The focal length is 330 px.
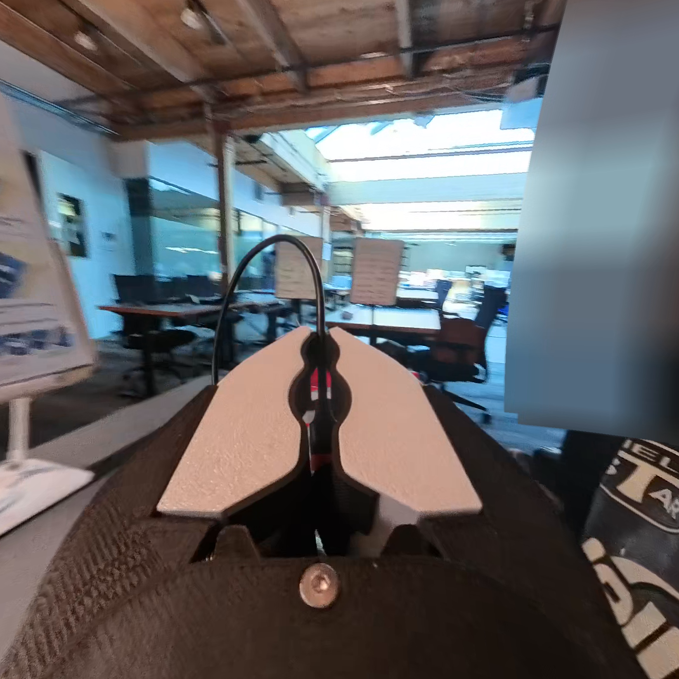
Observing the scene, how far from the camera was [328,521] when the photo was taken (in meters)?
0.105

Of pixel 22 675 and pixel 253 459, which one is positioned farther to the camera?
pixel 253 459

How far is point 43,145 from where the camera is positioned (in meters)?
4.110

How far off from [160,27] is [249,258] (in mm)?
4801

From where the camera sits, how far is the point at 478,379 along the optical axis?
231.6 cm

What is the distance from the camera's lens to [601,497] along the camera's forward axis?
34.0 centimetres

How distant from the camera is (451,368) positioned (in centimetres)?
229.4

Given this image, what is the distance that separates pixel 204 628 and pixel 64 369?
0.579 metres

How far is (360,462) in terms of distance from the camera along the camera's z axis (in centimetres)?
7.1

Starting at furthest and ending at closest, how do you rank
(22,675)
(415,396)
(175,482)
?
(415,396)
(175,482)
(22,675)

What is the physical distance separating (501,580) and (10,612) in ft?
1.497

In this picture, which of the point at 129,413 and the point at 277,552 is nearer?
the point at 277,552

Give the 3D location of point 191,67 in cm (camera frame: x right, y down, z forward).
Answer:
(-171.1, -309.4, 393.1)

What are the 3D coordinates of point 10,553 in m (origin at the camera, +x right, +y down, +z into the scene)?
(-0.369, 0.242, 0.341)

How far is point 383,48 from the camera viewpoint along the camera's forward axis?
385.0 cm

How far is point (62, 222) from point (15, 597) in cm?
545.5

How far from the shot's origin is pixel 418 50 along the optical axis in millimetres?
3104

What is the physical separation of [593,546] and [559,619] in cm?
37.8

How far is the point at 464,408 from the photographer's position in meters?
2.771

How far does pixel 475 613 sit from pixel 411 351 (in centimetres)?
241.0

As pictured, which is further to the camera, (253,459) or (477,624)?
(253,459)

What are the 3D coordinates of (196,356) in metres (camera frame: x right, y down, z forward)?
(-1.759, 0.243, 3.983)

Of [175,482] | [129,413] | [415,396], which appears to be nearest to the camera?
[175,482]
